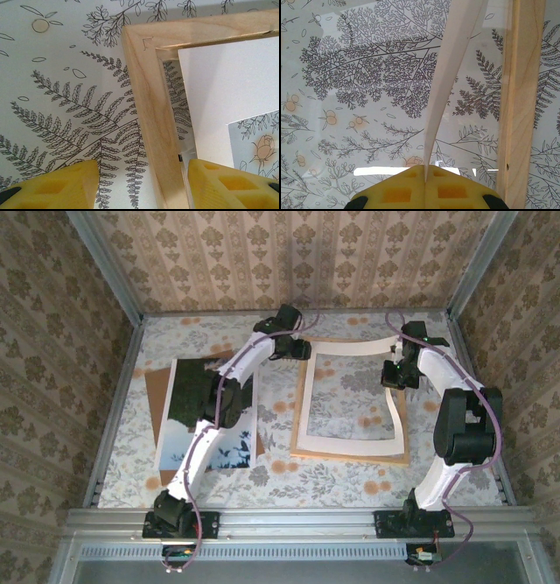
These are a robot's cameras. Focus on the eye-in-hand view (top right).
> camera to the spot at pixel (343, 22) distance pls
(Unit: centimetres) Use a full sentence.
From the viewpoint of this photo, the spot at pixel (343, 22) is 15.7 centimetres away.
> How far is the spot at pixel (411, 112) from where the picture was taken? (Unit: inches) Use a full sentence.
The estimated depth of the spot at pixel (411, 112) from the camera is 6.5 inches.
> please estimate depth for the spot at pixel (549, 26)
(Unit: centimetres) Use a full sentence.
In this image, the depth of the spot at pixel (549, 26) is roughly 12.7 centimetres.
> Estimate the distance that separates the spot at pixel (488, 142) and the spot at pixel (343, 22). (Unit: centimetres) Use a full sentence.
Taking depth into account, the spot at pixel (488, 142) and the spot at pixel (343, 22) are 15.9 centimetres apart.
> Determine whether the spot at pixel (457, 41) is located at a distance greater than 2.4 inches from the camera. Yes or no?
Yes
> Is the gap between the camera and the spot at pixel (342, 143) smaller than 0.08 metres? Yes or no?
No
